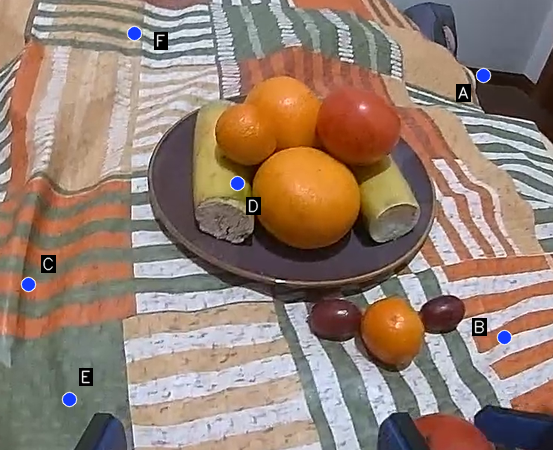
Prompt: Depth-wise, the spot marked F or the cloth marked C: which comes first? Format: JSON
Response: {"answer": "cloth marked C"}

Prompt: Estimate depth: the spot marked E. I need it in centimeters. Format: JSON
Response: {"answer_cm": 19.7}

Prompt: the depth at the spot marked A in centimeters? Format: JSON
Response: {"answer_cm": 193.8}

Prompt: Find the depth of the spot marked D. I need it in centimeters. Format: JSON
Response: {"answer_cm": 26.9}

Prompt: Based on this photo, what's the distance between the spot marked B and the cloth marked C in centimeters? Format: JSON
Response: {"answer_cm": 28.3}

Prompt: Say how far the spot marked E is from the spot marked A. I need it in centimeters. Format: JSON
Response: {"answer_cm": 219.7}

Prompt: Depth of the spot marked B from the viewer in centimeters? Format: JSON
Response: {"answer_cm": 24.7}

